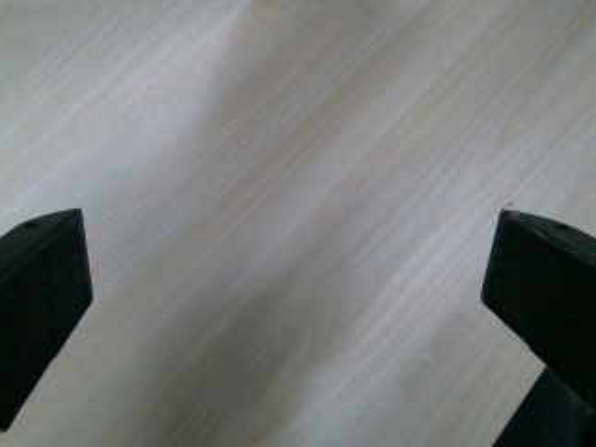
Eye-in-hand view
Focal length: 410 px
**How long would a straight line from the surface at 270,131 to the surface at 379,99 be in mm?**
Around 49 mm

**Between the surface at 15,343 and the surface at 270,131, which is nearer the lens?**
The surface at 15,343

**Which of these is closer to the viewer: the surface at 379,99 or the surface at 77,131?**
The surface at 77,131

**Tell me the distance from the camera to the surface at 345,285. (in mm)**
Around 156 mm

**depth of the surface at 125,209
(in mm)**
Around 144 mm

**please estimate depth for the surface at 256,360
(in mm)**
Around 143 mm

